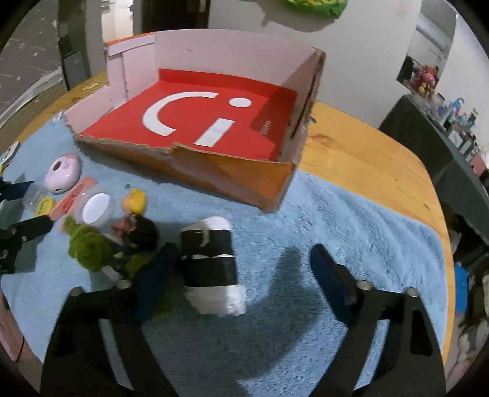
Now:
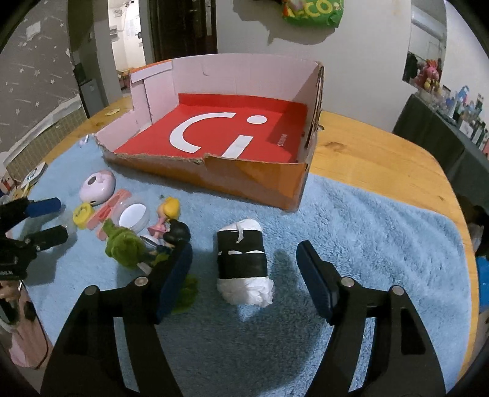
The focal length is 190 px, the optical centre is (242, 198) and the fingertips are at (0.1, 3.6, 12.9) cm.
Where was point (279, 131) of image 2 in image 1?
[264, 117]
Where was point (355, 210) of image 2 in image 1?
[340, 215]
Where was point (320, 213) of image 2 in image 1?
[302, 215]
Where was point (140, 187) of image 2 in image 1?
[106, 174]
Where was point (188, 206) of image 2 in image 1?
[155, 200]
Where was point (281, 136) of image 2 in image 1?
[265, 122]
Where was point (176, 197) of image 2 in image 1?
[143, 189]
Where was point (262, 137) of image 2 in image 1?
[243, 123]
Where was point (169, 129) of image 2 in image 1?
[144, 108]
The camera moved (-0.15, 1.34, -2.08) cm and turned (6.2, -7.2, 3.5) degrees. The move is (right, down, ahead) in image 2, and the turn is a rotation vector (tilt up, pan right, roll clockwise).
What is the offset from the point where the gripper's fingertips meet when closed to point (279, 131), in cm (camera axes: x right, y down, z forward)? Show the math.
Same point in image 1: (264, 117)
Lens distortion: small
Without the rotation = (264, 117) rotated by (-6.2, 7.2, -3.5) degrees = (283, 137)
Shift in y = 137 - 131 = 6 px, too small to triangulate
Estimated depth ≈ 26.0 cm
Right of the camera ≈ 5.4 cm
Down from the camera ≈ -9.7 cm
From the fingertips = (right, down, depth) - fingertips = (5.4, -9.7, 26.0) - (0.1, 3.6, 12.9) = (5.3, -13.3, 13.1) cm
Between the fingers? no
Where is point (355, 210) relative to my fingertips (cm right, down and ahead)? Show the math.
Same point in image 1: (340, 215)
Lens distortion: too large to triangulate
Estimated depth ≈ 16.2 cm
Right of the camera ≈ 11.0 cm
Down from the camera ≈ 1.2 cm
From the fingertips = (right, down, depth) - fingertips = (11.0, 1.2, 16.2) - (0.1, 3.6, 12.9) = (10.9, -2.4, 3.3) cm
Between the fingers? no
